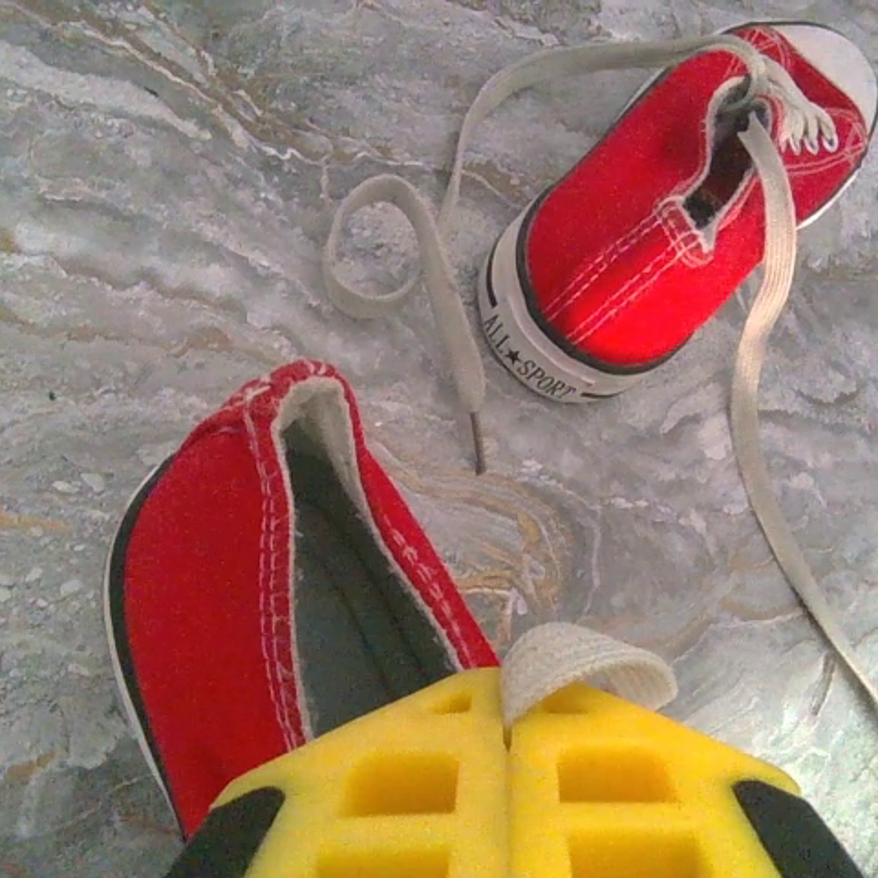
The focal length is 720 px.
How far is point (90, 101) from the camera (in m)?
0.19
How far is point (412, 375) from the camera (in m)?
0.21
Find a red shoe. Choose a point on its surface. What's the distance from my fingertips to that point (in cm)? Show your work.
Where the fingertips would meet: at (500, 710), depth ~ 9.3 cm
Red shoe: at (284, 602), depth ~ 11.4 cm
Ahead = object depth - fingertip depth = 11.4 - 9.3 = 2.1 cm
Right of the fingertips ~ -3.4 cm
Down from the fingertips ~ -0.9 cm
Total distance = sqrt(ahead**2 + right**2 + down**2) = sqrt(2.1**2 + (-3.4)**2 + (-0.9)**2) = 4.1 cm
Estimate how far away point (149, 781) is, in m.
0.15
